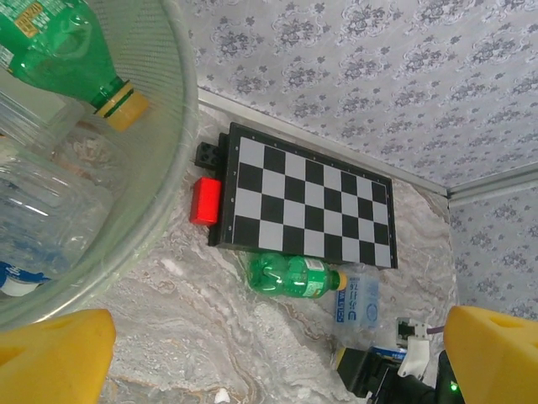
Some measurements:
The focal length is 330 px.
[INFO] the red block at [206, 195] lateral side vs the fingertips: left
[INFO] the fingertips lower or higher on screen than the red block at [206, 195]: lower
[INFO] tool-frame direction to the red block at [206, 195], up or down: down
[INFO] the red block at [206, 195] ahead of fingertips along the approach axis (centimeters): 33.7
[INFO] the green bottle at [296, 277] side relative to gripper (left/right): right
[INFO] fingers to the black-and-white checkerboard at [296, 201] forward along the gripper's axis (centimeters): 39.9
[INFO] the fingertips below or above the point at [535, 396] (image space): above
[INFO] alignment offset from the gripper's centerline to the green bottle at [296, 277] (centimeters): right: 2.8; down: 22.1
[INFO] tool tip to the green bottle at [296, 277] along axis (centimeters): 30.3
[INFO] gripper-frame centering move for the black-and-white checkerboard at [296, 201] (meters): right: 0.030; down: 0.150
